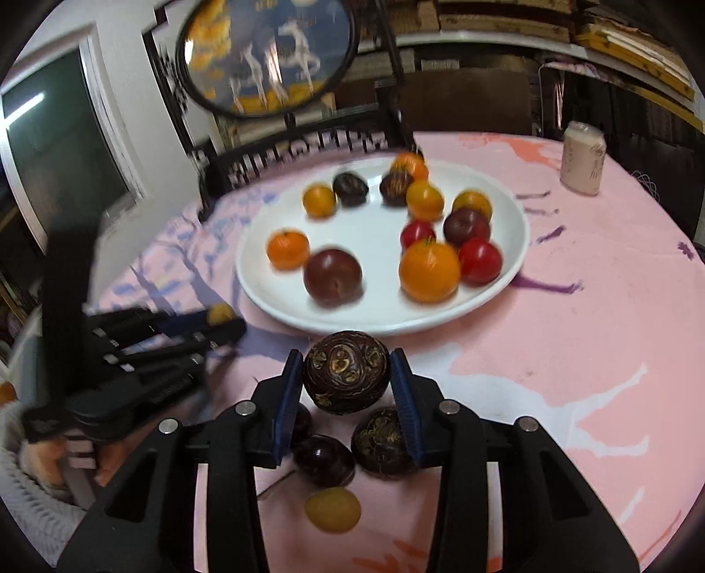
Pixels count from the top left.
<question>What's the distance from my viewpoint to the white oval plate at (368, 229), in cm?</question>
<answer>26.0 centimetres</answer>
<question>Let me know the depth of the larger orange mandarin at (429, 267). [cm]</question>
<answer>16.0 centimetres</answer>
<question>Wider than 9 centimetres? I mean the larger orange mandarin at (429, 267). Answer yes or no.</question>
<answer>no</answer>
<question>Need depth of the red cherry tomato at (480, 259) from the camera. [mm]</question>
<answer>159 millimetres</answer>
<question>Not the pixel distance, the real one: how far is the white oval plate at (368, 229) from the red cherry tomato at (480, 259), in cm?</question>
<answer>12.7 centimetres</answer>
